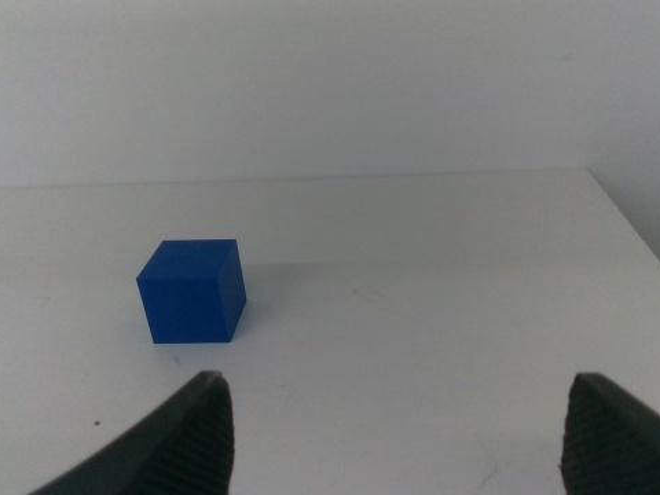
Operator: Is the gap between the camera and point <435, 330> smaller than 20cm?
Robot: no
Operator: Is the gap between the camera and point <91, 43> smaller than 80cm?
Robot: yes
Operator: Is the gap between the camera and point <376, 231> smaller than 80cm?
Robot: yes
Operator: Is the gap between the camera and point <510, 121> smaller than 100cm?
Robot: yes
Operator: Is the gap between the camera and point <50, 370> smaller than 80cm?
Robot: yes
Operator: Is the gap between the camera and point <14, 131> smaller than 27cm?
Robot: no
